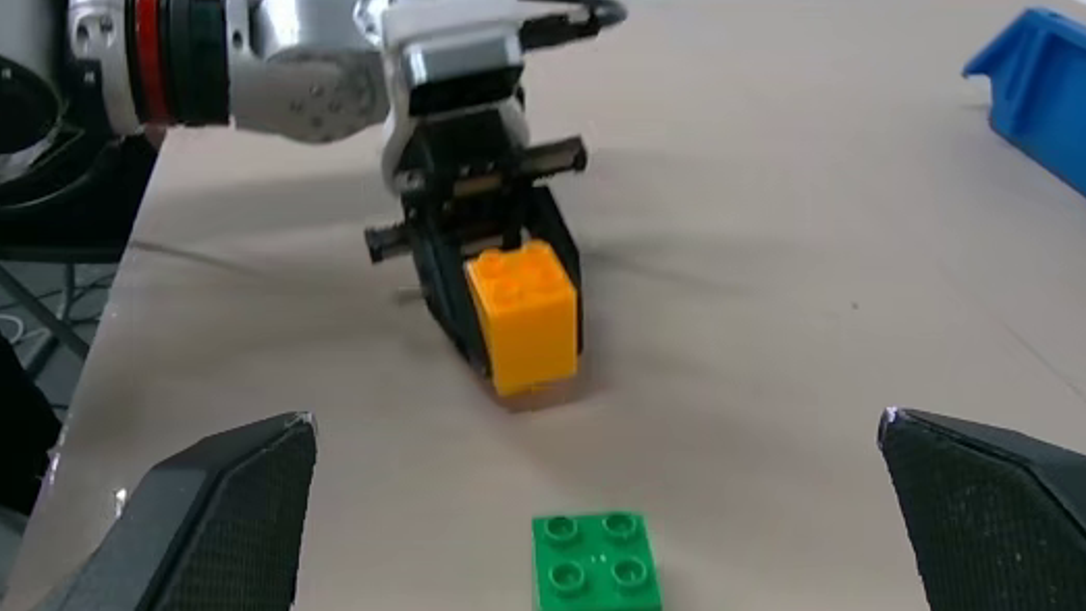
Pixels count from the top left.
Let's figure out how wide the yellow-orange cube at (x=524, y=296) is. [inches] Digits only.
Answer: 1.3
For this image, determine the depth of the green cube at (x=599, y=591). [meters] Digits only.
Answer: 0.201
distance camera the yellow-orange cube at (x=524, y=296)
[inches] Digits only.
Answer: 11.2
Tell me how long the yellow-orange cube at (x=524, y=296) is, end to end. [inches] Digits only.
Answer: 2.0
